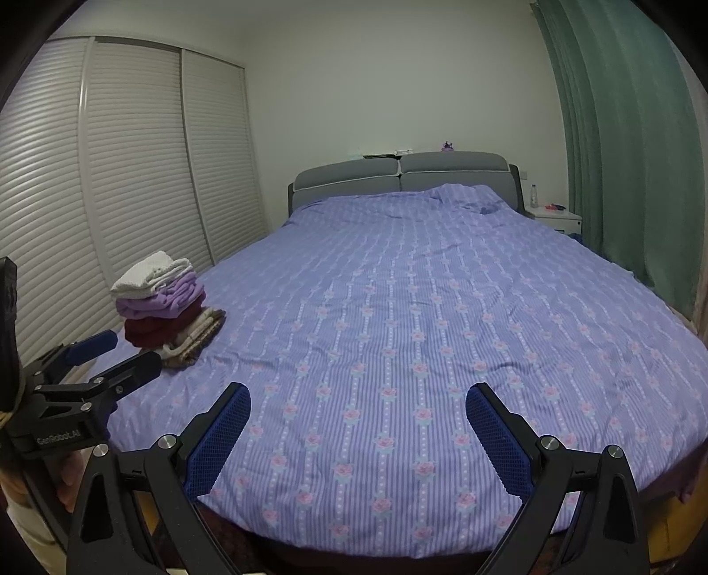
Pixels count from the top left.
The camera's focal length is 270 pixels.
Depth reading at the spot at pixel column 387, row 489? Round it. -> 0.3m.
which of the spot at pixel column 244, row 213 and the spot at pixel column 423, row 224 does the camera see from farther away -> The spot at pixel column 244, row 213.
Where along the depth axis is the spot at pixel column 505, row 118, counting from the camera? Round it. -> 1.6m.
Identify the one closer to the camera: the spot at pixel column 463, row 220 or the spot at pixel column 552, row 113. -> The spot at pixel column 463, row 220.
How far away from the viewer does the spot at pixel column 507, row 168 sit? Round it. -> 1.7m.
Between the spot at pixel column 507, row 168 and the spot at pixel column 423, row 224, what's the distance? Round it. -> 1.3m.
